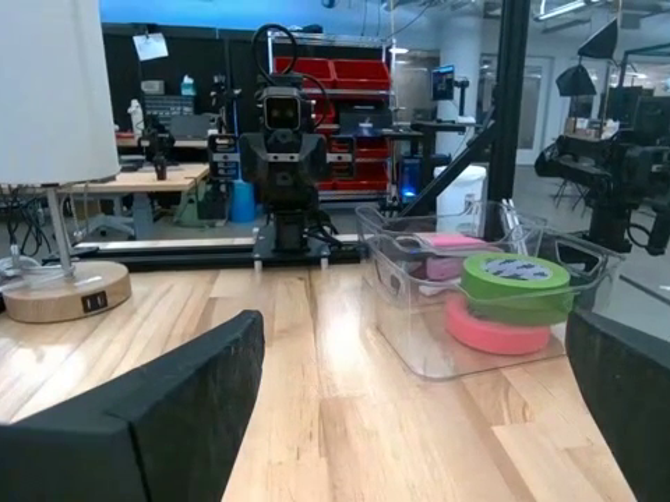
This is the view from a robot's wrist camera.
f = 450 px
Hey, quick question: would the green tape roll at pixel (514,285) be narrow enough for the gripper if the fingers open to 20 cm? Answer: yes
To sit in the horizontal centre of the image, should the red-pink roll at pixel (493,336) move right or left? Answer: left
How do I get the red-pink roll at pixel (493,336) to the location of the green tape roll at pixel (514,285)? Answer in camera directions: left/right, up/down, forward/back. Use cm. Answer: 1.9 cm to the right / 5.8 cm up / 1.2 cm back
